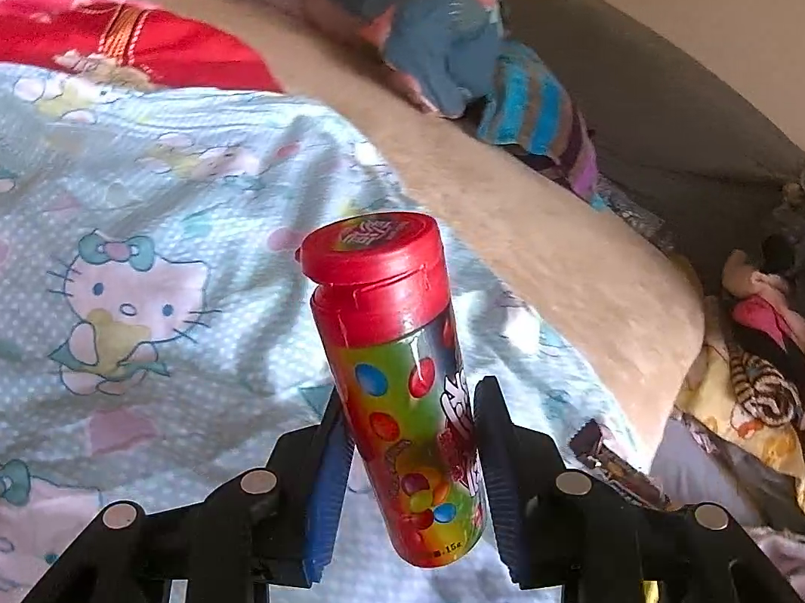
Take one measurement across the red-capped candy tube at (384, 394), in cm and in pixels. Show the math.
Real size ~ 2.6 cm
Endpoints: (342, 406), (461, 374)
Apparent size = sqrt((461 - 342)**2 + (406 - 374)**2) = 123 px
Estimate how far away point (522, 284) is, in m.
0.555
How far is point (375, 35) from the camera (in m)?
0.876
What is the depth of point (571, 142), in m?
1.056
